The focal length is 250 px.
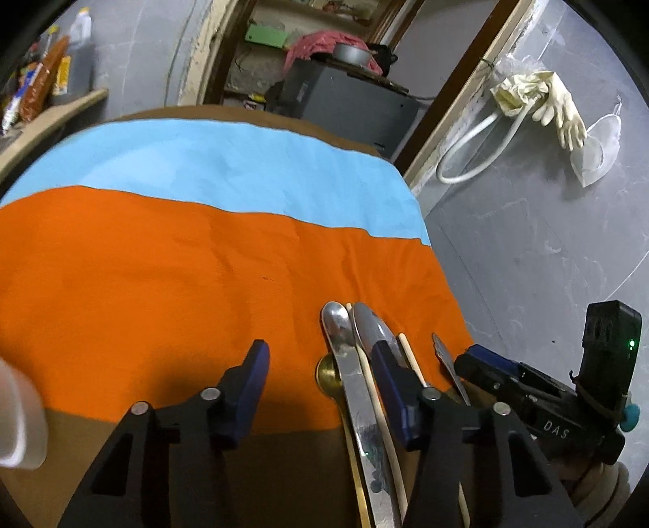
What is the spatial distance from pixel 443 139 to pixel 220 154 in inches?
27.57

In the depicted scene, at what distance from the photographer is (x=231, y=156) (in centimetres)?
20.7

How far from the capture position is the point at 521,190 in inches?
19.19

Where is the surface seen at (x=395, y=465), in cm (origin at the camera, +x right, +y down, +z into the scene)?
(4.1, 10.0, 10.6)

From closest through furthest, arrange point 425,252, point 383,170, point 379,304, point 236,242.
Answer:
point 236,242, point 379,304, point 425,252, point 383,170

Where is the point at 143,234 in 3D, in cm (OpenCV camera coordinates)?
(-11.3, -3.1, 12.9)

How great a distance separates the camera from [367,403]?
0.419ft

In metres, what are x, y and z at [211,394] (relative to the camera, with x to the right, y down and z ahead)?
(-0.038, 0.038, 0.074)

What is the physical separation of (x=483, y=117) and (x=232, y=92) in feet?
5.117

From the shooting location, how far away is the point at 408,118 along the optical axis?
890 mm

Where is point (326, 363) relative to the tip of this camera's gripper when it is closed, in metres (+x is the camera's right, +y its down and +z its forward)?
(0.003, 0.010, 0.006)

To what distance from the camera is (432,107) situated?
2.012 ft

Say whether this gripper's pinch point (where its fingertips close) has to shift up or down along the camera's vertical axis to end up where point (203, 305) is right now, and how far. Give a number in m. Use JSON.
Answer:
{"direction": "up", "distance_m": 0.023}

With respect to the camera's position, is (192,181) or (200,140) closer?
(192,181)

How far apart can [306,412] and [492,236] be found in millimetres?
723

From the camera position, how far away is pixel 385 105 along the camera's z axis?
0.820 meters

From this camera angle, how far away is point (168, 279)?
123 millimetres

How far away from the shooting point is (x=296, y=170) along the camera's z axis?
0.765 feet

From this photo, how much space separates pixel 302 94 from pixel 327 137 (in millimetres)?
737

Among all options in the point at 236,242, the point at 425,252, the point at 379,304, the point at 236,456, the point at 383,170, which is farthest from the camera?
the point at 383,170

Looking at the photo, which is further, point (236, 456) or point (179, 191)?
point (179, 191)

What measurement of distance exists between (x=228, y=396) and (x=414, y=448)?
0.065 metres

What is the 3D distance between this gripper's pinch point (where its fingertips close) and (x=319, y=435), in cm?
4.7

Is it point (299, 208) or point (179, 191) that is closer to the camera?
point (179, 191)

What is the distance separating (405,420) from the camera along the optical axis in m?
0.069

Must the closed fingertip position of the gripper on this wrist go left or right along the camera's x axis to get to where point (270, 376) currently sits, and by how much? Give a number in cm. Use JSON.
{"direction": "left", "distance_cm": 2.5}

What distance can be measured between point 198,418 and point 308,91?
102.9cm
